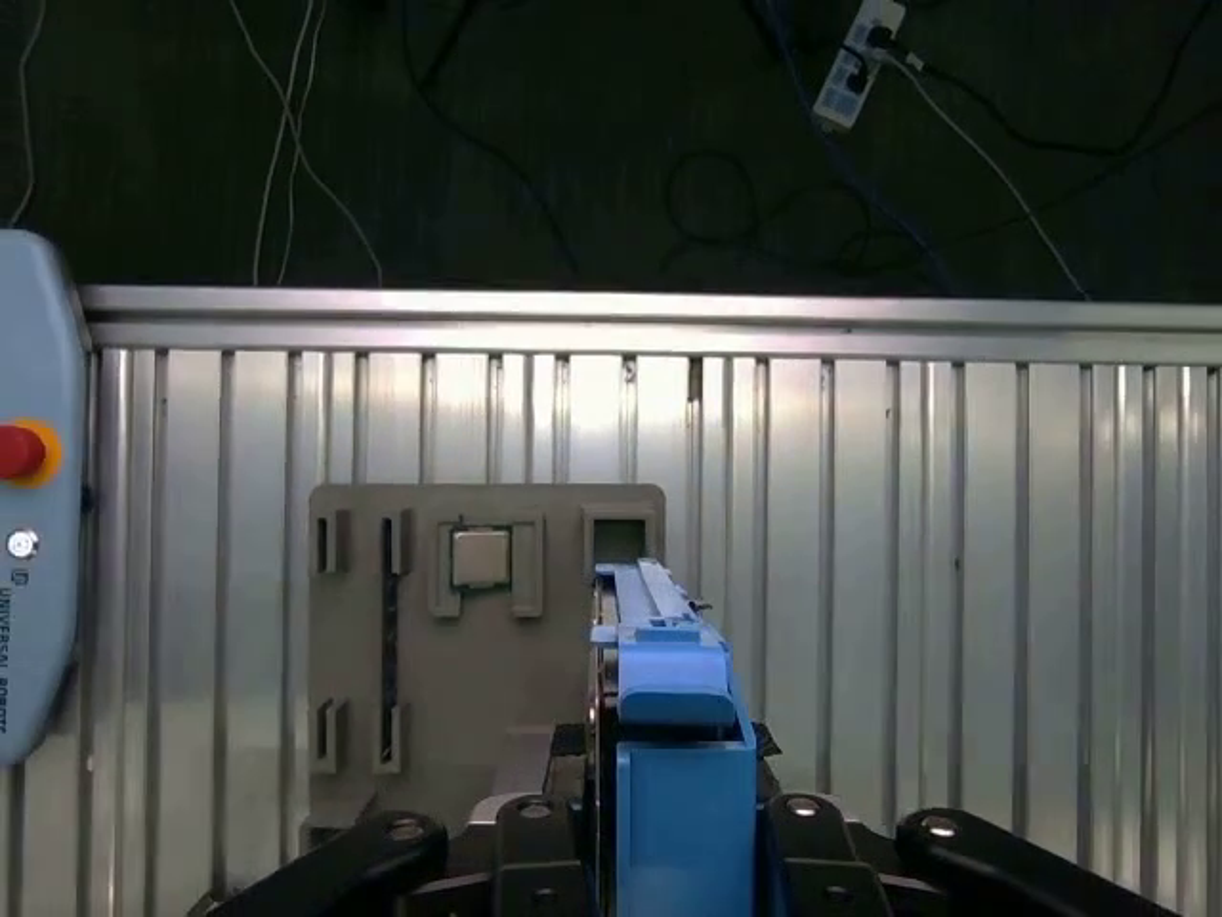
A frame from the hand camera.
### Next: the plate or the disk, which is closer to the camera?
The disk

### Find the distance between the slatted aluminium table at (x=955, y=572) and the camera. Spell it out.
Four hundred sixty millimetres

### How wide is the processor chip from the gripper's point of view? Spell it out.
Thirty-three millimetres

